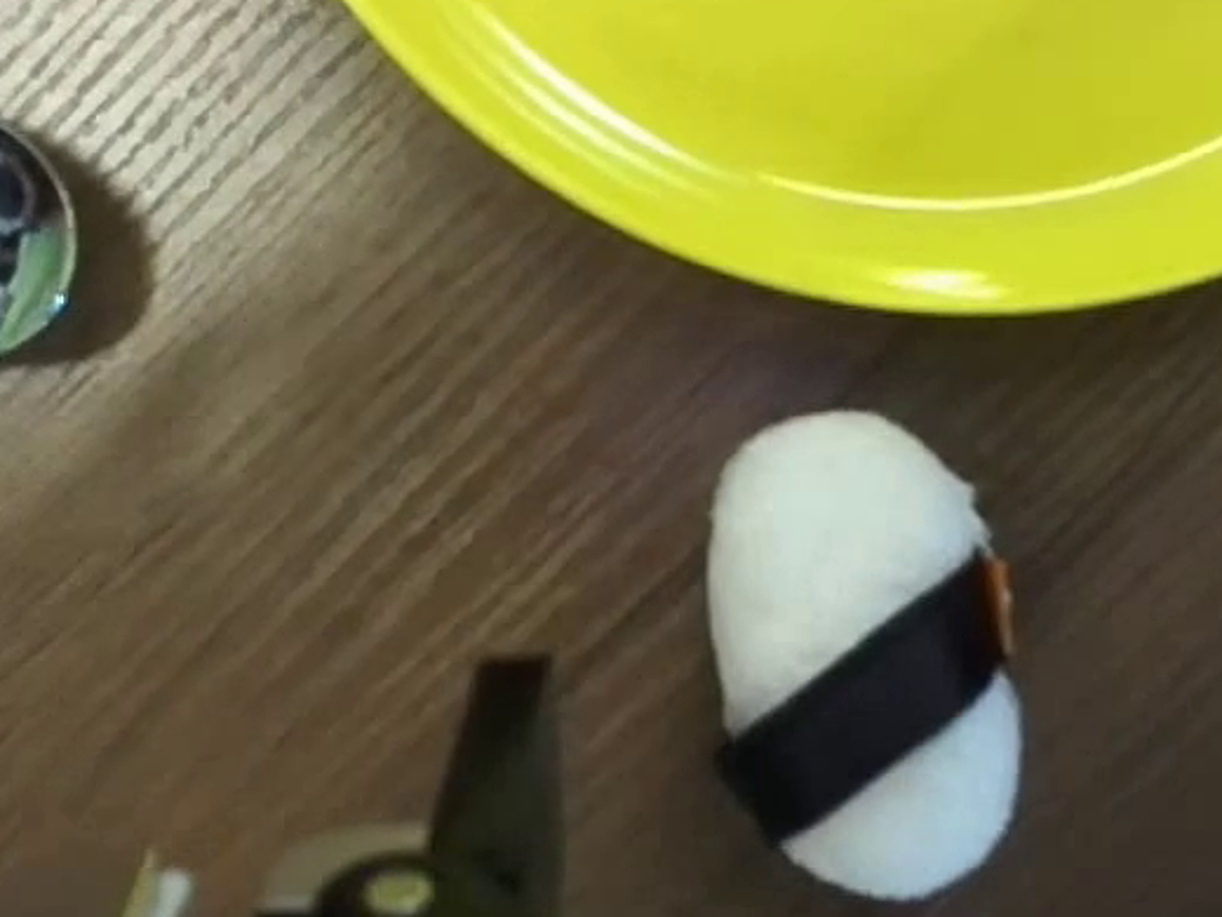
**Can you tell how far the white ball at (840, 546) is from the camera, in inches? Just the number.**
7.4

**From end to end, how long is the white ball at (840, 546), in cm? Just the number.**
5.7

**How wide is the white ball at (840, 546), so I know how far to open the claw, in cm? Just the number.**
3.3

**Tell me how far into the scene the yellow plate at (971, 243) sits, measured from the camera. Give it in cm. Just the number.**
20.1

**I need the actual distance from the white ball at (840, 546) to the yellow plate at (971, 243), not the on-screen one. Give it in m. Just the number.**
0.041

